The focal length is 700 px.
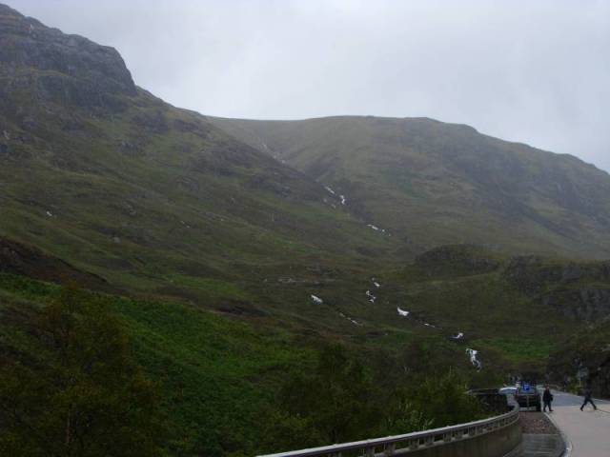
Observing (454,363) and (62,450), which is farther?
(454,363)

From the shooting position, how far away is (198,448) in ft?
106

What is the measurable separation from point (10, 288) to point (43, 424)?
26633 millimetres

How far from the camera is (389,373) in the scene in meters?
57.7

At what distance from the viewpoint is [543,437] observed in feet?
90.0

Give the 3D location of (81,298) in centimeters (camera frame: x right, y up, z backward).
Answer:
(-710, -223, -2225)

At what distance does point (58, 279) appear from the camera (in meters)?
57.1

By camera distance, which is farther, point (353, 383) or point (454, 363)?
point (454, 363)

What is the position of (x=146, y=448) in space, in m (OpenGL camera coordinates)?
(-4.57, -6.36, -20.17)

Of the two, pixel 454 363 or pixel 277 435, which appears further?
pixel 454 363

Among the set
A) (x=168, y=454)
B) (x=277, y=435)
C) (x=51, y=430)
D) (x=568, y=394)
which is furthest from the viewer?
(x=568, y=394)

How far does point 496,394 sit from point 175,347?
68.8 ft

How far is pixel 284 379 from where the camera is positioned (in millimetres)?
47750

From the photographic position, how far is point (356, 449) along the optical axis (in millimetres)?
12602

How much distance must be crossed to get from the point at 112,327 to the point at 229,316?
5084 centimetres

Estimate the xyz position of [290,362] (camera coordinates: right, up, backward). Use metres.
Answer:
(-1.13, -10.20, -53.34)

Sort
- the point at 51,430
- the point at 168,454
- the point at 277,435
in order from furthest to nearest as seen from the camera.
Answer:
1. the point at 168,454
2. the point at 277,435
3. the point at 51,430

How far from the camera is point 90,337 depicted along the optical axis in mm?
21453

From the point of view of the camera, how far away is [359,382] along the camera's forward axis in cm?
3303

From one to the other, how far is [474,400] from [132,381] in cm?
2010

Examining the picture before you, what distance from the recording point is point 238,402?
41.1 meters

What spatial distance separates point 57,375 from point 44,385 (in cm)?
67

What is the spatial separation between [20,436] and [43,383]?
167 centimetres
